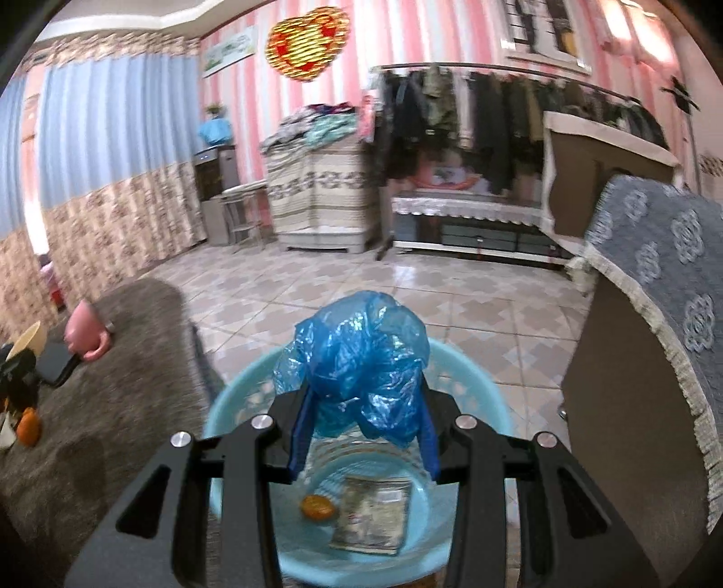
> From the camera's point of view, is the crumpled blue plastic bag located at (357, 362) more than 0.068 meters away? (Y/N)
Y
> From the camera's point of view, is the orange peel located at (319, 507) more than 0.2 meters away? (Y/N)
Y
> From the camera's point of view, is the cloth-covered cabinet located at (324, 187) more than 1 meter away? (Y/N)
Y
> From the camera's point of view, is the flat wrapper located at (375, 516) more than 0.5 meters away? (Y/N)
N
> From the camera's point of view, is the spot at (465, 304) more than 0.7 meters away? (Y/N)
Y
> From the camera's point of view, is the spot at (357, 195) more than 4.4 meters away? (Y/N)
N
